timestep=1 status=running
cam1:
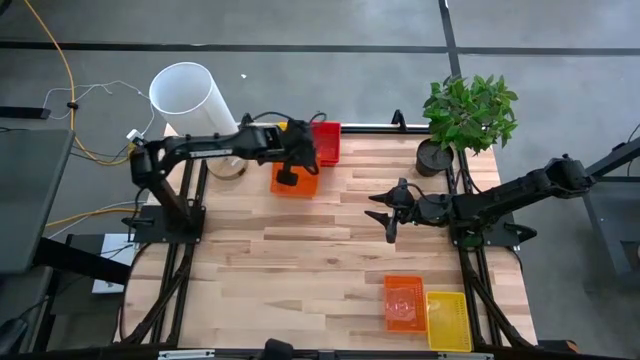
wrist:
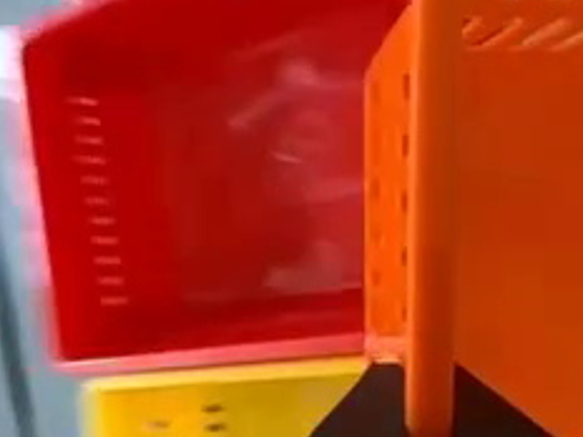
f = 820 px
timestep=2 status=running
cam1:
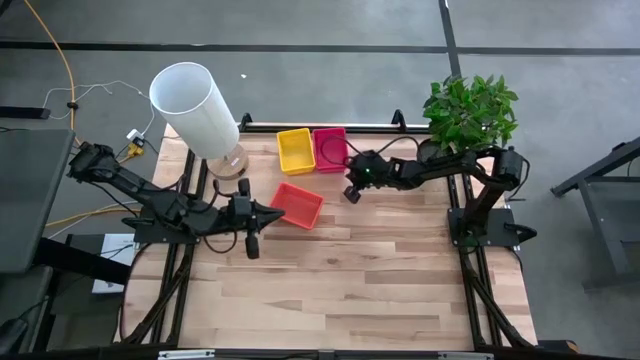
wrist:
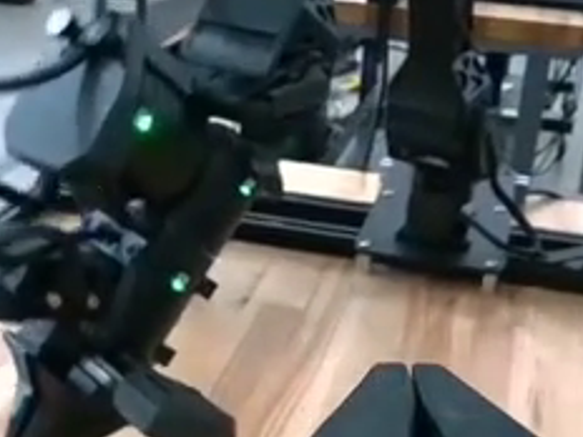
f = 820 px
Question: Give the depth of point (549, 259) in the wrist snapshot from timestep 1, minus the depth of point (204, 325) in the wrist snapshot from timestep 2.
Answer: -0.475 m

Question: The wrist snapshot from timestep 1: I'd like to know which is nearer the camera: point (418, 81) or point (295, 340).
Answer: point (418, 81)

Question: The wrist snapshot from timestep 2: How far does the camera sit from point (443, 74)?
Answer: ~0.613 m

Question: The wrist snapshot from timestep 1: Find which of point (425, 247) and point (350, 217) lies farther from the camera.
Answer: point (350, 217)

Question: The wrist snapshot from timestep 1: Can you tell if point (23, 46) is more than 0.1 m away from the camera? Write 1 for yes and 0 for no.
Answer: 1

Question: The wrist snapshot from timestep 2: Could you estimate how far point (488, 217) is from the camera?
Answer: ~0.737 m

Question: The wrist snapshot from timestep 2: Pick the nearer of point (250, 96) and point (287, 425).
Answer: point (250, 96)

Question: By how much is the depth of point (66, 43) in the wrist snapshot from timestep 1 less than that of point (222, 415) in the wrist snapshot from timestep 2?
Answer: 0.131 m

